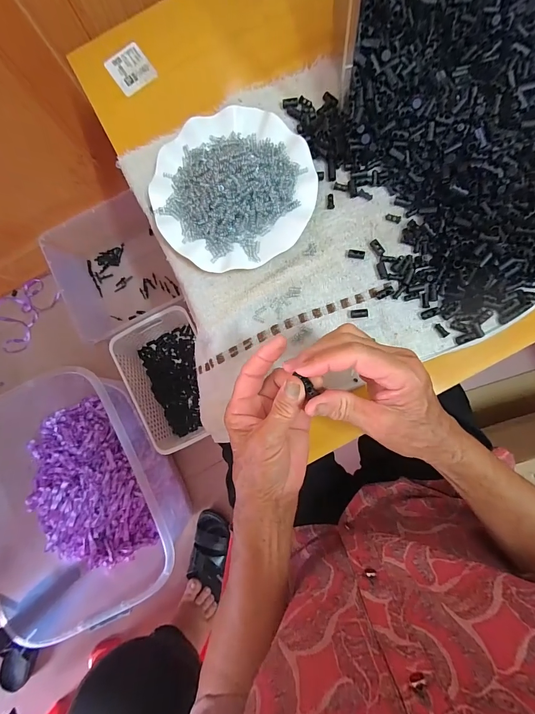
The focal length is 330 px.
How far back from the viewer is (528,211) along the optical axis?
33.7cm

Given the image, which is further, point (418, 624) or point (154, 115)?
point (154, 115)

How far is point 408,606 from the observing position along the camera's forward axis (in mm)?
265

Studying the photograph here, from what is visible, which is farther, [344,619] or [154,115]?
[154,115]

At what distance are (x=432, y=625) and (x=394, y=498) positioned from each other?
0.477ft

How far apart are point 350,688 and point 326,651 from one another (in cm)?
2.3

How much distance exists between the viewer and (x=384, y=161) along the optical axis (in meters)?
0.37

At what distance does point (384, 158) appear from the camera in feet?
1.21

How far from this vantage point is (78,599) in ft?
2.35

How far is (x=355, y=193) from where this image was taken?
0.38 metres

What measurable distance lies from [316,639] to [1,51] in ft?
2.53

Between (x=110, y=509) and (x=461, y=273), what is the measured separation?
81.8cm

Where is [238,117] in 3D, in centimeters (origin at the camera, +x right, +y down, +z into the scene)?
(-3.3, -27.3, 37.4)

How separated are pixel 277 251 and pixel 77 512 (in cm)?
74.3

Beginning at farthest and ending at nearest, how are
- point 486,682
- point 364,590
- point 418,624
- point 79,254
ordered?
point 79,254 > point 364,590 > point 418,624 > point 486,682

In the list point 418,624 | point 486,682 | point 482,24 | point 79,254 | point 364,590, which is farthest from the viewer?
point 79,254

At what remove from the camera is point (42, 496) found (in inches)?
29.48

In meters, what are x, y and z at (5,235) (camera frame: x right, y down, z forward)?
(-0.600, -0.279, 0.750)

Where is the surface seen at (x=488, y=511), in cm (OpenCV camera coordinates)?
(19.6, 13.7, 29.0)

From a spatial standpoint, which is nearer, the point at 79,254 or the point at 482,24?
the point at 482,24

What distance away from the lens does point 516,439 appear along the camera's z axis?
2.031 ft

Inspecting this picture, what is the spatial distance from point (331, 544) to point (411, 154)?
0.43 m

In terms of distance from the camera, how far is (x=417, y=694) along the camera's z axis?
20.2cm
